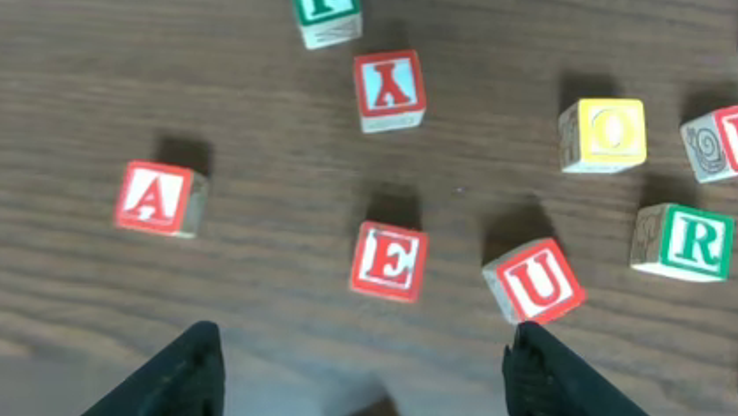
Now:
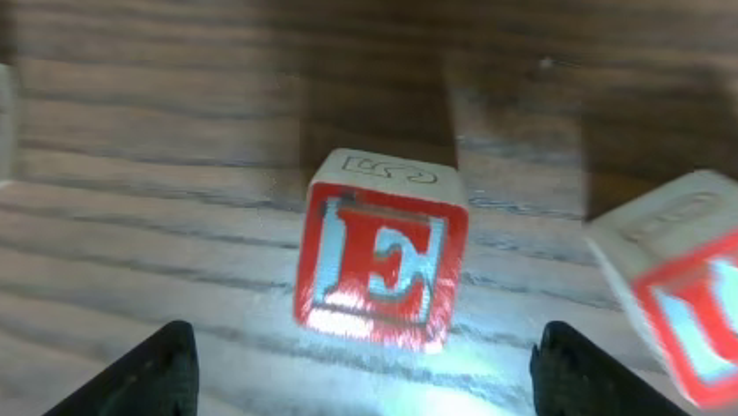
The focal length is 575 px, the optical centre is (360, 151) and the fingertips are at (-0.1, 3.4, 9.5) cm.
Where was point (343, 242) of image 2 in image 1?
[375, 249]
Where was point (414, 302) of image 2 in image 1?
[404, 278]
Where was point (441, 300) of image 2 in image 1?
[415, 279]
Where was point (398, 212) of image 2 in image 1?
[399, 236]
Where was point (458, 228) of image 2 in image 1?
[424, 245]
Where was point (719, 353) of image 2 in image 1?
[532, 302]
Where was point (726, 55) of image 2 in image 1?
[536, 189]
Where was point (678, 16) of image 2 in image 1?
[513, 172]
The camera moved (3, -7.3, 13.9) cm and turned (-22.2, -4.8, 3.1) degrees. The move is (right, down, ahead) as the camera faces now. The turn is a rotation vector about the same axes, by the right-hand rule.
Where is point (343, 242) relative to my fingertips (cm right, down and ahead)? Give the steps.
Same point in image 1: (375, 249)
Lens distortion: small
Without the rotation = (375, 249) rotated by (22.2, 4.8, -3.1) degrees = (424, 21)
Shift in y = 21 - 242 = -221 px
Pixels from centre = 21 - 151 = -130 px
Depth = (focal length * move down - pixels from centre * move ahead) / shift = (575 * (-7.3) - (-130) * 13.9) / (-221) = (-4197.5 - (-1807)) / (-221) = -2390.5 / (-221) = 10.8 cm
Right of the camera = (x - centre x) * depth / focal length = (343 - 360) * 10.8 / 575 = -0.3 cm
Down from the camera = (y - centre y) * depth / focal length = (242 - 151) * 10.8 / 575 = 1.7 cm
Offset = (right, down, depth) - fingertips = (-0.3, 1.7, 10.8) - (-0.1, 3.4, 9.5) = (-0.2, -1.7, 1.3) cm
Would closing now pinch that exact spot? no
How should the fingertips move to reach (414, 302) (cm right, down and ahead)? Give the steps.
Same point in image 1: (404, 278)
Lens distortion: small
Without the rotation = (404, 278) rotated by (22.2, 4.8, -3.1) degrees = (454, 48)
Shift in y = 48 - 302 = -254 px
Pixels from centre = 48 - 151 = -103 px
Depth = (focal length * move down - pixels from centre * move ahead) / shift = (575 * (-7.3) - (-103) * 13.9) / (-254) = (-4197.5 - (-1431.7)) / (-254) = -2765.8 / (-254) = 10.9 cm
Right of the camera = (x - centre x) * depth / focal length = (414 - 360) * 10.9 / 575 = 1.0 cm
Down from the camera = (y - centre y) * depth / focal length = (302 - 151) * 10.9 / 575 = 2.9 cm
Offset = (right, down, depth) - fingertips = (1.0, 2.9, 10.9) - (-0.1, 3.4, 9.5) = (1.1, -0.5, 1.4) cm
Would closing now pinch that exact spot? maybe
